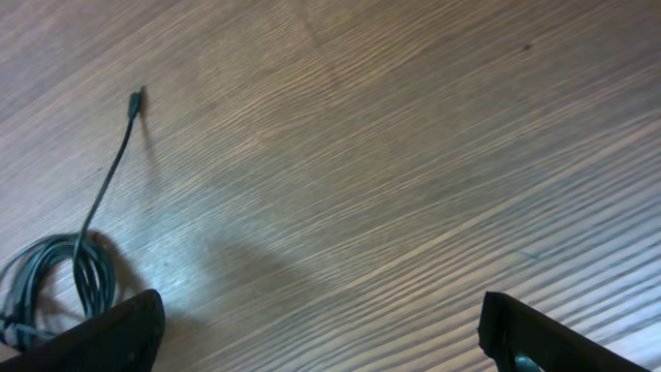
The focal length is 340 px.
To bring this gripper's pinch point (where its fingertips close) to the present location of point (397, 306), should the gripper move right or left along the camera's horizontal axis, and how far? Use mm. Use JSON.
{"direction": "right", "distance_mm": 48}

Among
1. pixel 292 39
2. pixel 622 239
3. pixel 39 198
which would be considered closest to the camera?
pixel 622 239

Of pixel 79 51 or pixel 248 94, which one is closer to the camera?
pixel 248 94

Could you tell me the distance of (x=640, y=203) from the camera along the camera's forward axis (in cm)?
20.9

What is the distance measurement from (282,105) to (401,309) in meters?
0.172

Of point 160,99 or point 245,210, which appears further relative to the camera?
point 160,99

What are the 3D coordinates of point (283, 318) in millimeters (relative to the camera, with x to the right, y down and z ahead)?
(-32, 98, 244)

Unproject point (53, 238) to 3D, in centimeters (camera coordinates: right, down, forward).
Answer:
(-23.5, 4.6, 28.4)

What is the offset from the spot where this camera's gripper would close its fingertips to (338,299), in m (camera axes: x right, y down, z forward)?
(0.008, 0.046, 0.143)

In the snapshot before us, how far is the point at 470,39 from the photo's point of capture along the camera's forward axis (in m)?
0.237

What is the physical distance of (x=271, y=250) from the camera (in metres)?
0.250

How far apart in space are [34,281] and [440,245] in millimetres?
334

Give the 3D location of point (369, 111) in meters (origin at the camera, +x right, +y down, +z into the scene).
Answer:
(0.031, -0.054, 0.246)

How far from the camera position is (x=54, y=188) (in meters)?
0.291

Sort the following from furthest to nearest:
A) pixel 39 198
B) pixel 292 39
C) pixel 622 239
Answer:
1. pixel 39 198
2. pixel 292 39
3. pixel 622 239

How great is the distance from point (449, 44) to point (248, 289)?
0.232 m

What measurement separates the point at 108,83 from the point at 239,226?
17.6 cm

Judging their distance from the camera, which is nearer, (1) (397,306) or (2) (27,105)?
(1) (397,306)

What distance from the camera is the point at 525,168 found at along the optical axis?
223 mm

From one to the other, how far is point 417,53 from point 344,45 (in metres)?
0.055

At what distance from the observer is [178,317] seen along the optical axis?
0.259m

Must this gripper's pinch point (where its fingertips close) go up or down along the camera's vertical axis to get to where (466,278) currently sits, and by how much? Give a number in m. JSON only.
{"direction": "down", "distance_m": 0.028}

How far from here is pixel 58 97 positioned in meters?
0.299

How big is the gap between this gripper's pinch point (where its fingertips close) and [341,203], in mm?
151

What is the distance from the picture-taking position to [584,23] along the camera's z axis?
0.735 ft

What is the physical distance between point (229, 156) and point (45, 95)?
0.193m

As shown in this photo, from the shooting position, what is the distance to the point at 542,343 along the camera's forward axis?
0.234 feet
